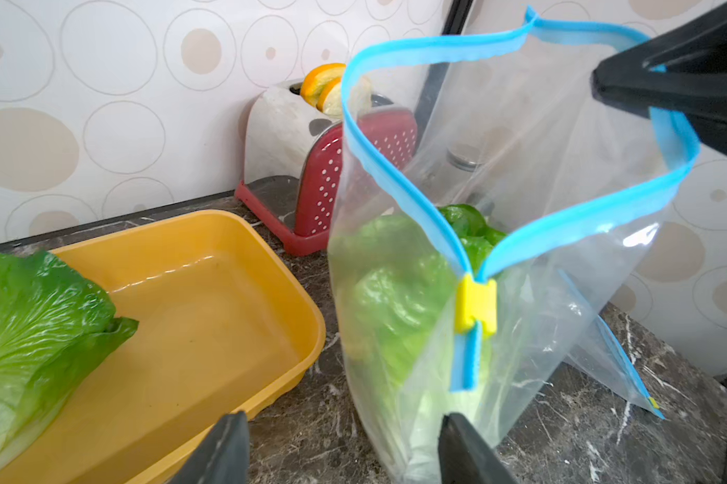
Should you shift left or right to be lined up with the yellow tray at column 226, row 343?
Left

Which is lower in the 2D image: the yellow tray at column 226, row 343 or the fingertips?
The fingertips

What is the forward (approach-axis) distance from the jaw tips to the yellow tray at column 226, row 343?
Approximately 244mm

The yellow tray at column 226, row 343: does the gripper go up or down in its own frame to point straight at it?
Down

